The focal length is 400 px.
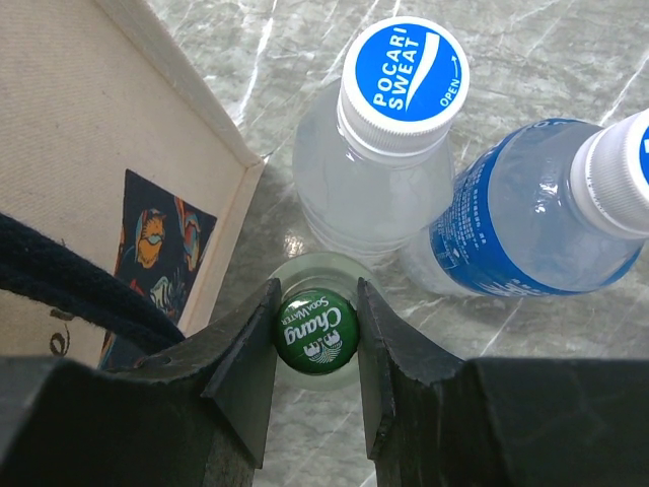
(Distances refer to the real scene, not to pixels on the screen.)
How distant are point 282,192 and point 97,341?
0.190 meters

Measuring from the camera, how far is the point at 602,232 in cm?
11.0

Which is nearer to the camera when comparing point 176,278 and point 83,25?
point 83,25

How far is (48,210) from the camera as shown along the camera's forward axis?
103mm

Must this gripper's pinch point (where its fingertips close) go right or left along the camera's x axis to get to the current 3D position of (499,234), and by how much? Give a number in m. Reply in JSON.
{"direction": "right", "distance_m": 0.061}

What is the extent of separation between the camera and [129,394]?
0.032 m

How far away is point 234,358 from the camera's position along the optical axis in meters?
0.078

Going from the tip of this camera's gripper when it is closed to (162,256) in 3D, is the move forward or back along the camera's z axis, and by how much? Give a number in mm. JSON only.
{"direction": "forward", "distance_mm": 29}

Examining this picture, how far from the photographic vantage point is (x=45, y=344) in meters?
0.100

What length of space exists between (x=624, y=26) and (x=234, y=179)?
1.079 ft

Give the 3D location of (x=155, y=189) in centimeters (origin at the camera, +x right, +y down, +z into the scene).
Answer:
(-7.3, -2.1, 16.4)

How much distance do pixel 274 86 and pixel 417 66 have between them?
0.244 m

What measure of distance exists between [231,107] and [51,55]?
218 millimetres

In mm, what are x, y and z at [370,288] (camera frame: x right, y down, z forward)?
(14, 17, 142)

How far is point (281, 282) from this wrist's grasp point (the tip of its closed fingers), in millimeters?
15

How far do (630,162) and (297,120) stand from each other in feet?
0.817

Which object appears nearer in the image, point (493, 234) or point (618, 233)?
point (618, 233)

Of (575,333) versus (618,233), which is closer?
(618,233)

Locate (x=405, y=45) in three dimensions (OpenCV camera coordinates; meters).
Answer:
(0.017, -0.045, 0.091)

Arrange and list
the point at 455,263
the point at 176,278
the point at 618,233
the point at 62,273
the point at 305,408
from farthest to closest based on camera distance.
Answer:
the point at 176,278
the point at 455,263
the point at 618,233
the point at 62,273
the point at 305,408

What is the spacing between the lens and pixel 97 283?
88 millimetres

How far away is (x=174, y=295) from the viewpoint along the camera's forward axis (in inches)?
8.11

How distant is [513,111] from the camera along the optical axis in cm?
30.7

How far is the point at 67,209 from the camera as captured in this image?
0.362 feet

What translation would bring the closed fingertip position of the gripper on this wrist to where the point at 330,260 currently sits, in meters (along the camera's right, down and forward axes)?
(0.004, -0.011, 0.013)

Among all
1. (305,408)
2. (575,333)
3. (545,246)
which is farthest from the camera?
(575,333)

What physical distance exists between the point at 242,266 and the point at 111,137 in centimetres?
17.4
